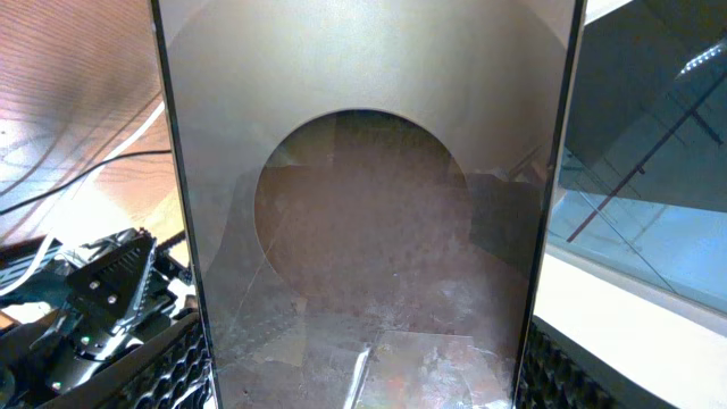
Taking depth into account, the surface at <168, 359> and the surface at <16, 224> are 22in apart.
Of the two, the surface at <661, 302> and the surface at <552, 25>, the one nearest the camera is the surface at <552, 25>.
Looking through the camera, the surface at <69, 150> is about 17in away.
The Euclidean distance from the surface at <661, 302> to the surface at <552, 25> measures 50in.
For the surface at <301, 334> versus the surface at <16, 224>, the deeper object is the surface at <16, 224>.
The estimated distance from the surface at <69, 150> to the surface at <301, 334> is 20in.
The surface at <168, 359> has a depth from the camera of 3in.
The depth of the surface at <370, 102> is 3in.
